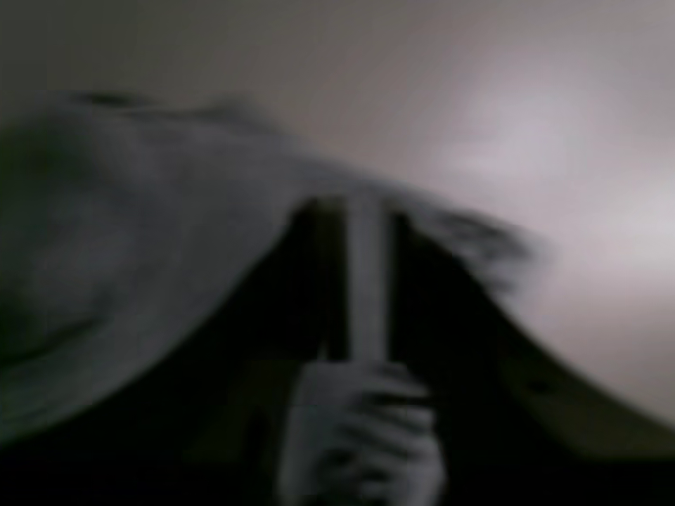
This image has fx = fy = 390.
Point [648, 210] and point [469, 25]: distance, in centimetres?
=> My estimate is 17 cm.
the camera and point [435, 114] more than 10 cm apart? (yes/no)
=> yes
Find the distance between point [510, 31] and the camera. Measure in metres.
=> Its depth is about 0.23 m.
